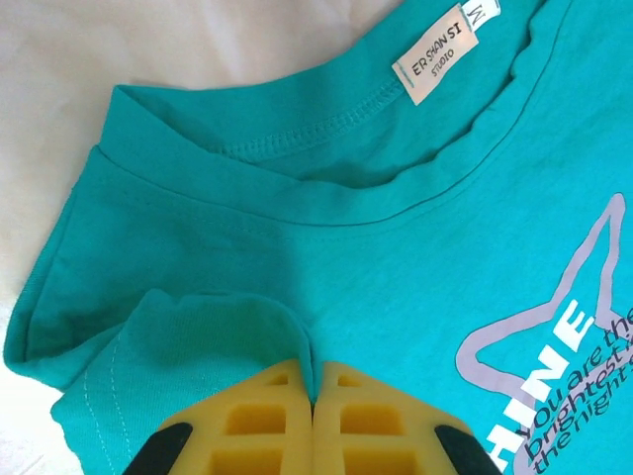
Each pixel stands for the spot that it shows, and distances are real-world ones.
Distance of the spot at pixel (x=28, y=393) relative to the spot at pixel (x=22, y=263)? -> 3.8 cm
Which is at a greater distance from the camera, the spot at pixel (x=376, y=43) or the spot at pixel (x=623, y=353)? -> The spot at pixel (x=623, y=353)
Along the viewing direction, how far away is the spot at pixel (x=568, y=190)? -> 18.9 cm
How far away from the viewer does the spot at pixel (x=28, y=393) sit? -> 10.9 cm
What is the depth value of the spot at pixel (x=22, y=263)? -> 10.1 cm
